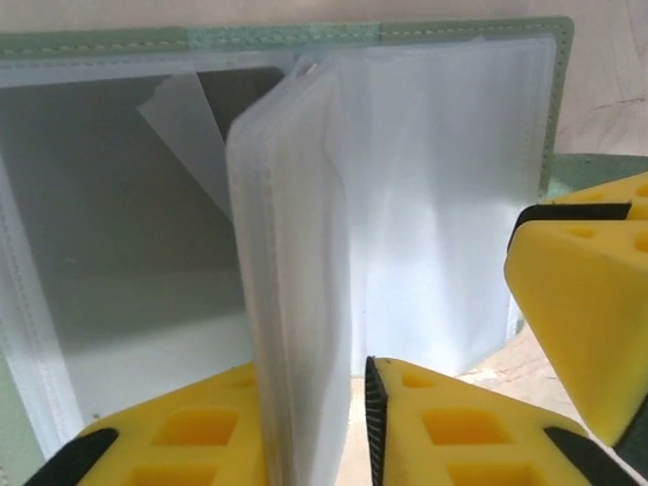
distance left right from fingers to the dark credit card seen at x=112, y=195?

4.8 centimeters left

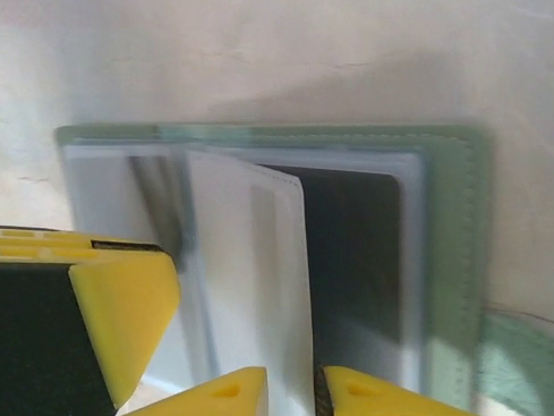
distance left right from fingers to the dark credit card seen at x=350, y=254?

1.4 centimeters right

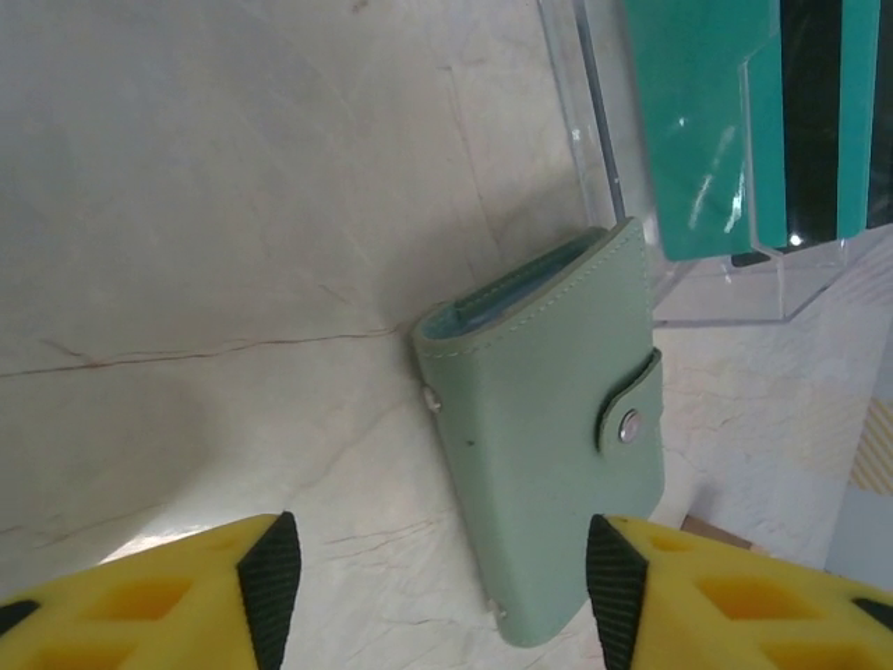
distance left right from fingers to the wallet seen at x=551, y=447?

2.8 centimeters right

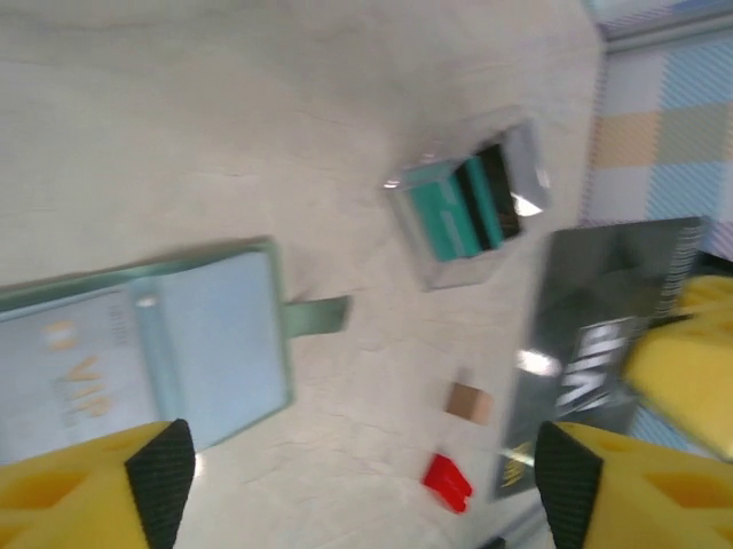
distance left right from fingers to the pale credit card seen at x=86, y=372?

11.5 centimeters left

